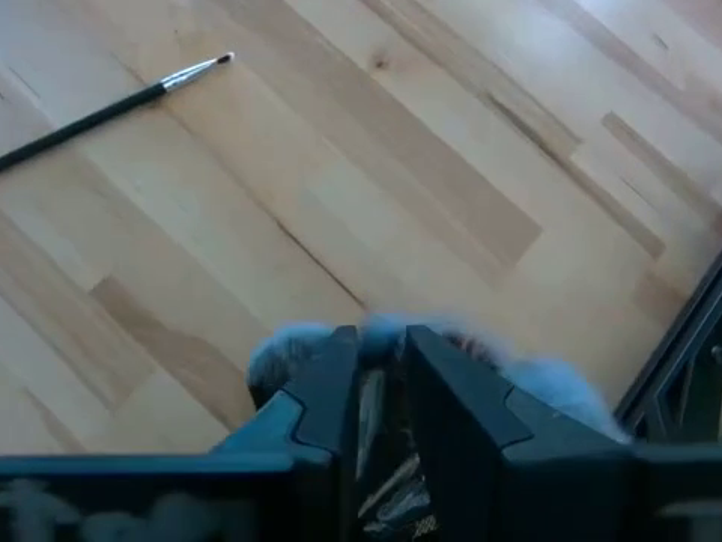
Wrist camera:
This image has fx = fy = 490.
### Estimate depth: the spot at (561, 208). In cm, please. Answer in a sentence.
The spot at (561, 208) lies at roughly 26.3 centimeters from the camera.

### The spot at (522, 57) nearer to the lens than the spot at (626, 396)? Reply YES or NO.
NO

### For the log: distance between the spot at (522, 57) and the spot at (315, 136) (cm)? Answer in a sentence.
As the crow flies, the spot at (522, 57) to the spot at (315, 136) is 13.0 centimeters.

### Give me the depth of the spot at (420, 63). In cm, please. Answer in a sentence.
The scene depth at the spot at (420, 63) is 26.9 centimeters.

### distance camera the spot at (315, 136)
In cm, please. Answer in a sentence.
The spot at (315, 136) appears at a camera distance of 25.0 centimeters.

